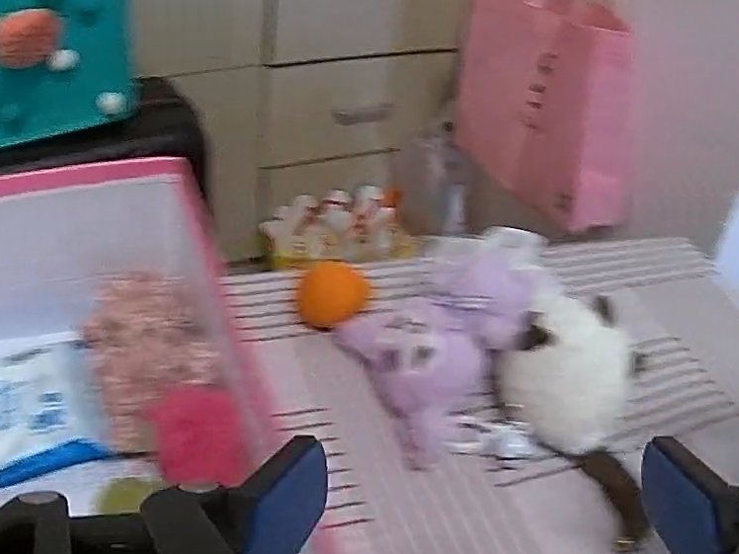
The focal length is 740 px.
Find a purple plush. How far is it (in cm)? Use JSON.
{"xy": [426, 360], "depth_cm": 38.5}
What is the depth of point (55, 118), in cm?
76.9
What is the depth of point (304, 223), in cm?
128.1
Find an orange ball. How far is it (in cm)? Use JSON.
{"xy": [332, 289], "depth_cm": 43.2}
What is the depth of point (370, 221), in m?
1.28
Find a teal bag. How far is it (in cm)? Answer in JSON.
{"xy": [3, 53], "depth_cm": 65.7}
